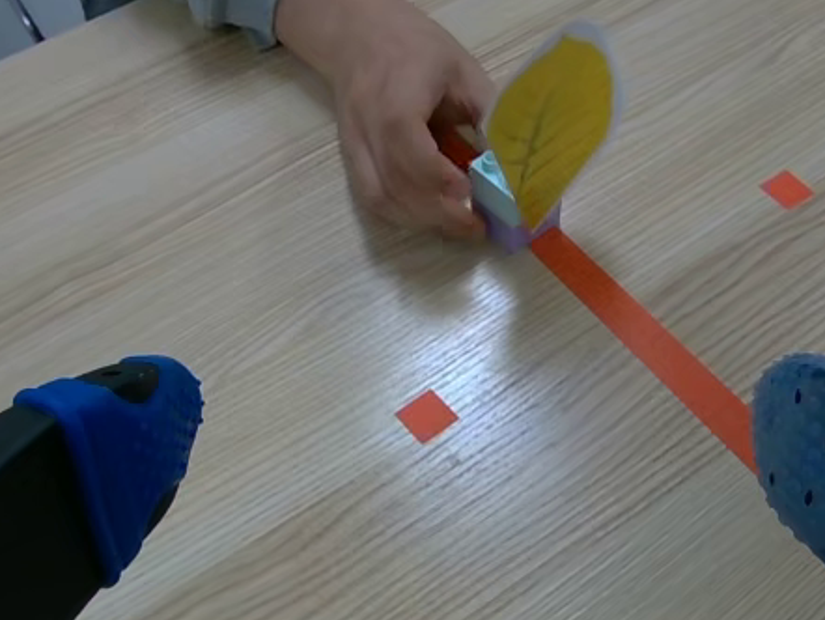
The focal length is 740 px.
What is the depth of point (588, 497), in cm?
29.4
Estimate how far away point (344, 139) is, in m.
0.379
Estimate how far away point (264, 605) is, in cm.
28.5
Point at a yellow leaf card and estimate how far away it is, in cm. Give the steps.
Position in the image: (555, 114)
Opposite edges: (506, 176), (608, 47)
Apparent size = √((608 − 506)² + (176 − 47)²) = 164 px
Physical size ≈ 6.4 cm
Distance from the camera = focal length × physical size ÷ apparent size = 740 × 6.4 ÷ 164 = 28.9 cm
